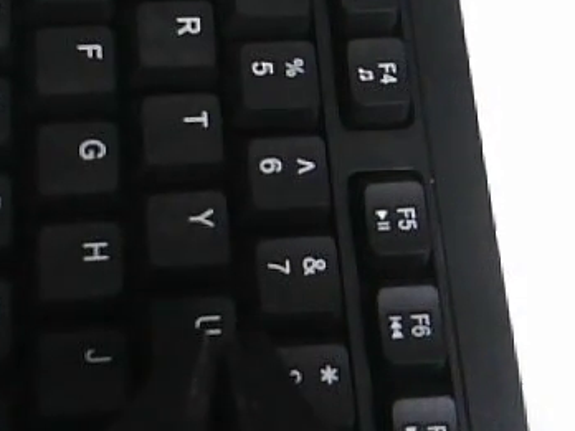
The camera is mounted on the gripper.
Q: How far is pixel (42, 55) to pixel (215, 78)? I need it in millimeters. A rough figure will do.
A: 32 millimetres.
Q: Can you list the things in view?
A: A black keyboard on a white surface, with a dark, blurry shape at the bottom edge.
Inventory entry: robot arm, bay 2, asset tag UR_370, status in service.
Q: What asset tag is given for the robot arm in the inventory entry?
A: The robot arm's asset tag is UR_370.
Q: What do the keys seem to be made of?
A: Black plastic
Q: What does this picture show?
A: It is a close-up of part of a black computer keyboard turned sideways, with letter, number and function keys visible against a bright white background.
